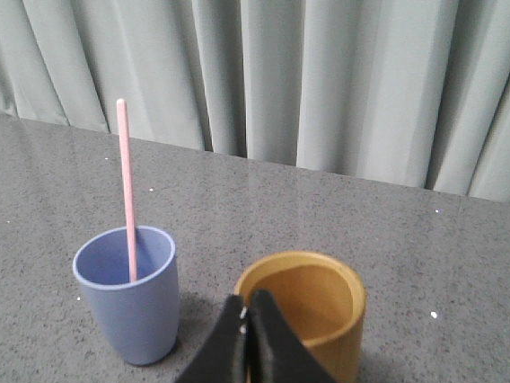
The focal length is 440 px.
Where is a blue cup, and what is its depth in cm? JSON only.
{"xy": [136, 314], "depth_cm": 33.4}
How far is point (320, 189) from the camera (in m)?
0.622
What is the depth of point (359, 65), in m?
0.592
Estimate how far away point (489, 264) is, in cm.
47.7
